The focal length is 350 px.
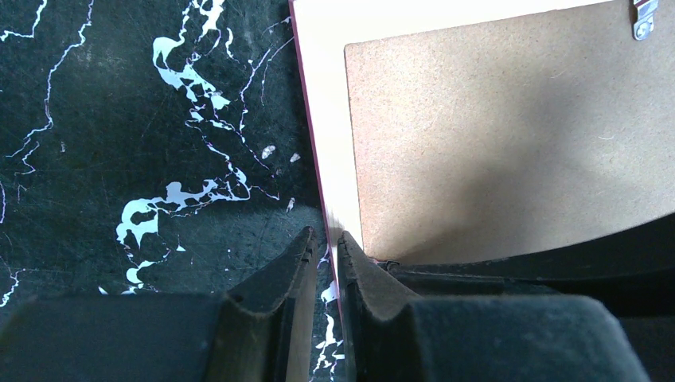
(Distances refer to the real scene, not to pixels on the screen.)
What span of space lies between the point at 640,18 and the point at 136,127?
205 mm

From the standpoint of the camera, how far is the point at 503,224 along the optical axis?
175mm

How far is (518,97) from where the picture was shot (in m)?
0.14

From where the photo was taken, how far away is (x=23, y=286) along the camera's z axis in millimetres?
159

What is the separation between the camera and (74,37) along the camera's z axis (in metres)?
0.11

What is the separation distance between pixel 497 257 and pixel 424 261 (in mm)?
42

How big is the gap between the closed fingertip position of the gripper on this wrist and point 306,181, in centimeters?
2.6

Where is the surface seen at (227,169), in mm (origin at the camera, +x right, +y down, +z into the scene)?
(-44, -10, 147)

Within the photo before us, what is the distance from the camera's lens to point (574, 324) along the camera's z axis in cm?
3.2

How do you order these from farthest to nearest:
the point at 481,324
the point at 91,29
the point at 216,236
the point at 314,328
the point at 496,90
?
the point at 314,328 → the point at 216,236 → the point at 496,90 → the point at 91,29 → the point at 481,324

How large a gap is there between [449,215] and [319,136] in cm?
7.6

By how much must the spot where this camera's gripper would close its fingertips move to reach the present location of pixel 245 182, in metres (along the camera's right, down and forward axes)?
(-0.035, -0.023, 0.002)

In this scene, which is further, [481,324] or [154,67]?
[154,67]

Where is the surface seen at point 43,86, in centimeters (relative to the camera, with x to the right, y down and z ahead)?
(-10.0, -3.8, 11.8)

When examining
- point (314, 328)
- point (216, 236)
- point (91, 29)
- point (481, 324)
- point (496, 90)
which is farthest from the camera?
point (314, 328)

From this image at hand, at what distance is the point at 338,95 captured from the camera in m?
0.13

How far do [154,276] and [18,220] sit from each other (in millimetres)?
59

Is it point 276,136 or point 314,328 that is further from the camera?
point 314,328

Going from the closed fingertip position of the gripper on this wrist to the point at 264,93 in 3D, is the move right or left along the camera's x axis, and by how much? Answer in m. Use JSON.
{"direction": "left", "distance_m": 0.023}

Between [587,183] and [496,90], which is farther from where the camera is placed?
[587,183]

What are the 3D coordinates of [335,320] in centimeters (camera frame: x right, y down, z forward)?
(0.3, 7.7, 20.9)

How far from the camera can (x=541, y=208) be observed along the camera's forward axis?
17.4 cm

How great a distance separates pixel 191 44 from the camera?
12.0cm

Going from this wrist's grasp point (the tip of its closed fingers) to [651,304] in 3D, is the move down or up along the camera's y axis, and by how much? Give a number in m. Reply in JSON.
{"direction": "down", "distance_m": 0.018}

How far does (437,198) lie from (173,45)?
125 millimetres

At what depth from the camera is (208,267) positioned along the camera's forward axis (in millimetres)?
172

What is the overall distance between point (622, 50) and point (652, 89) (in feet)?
0.09
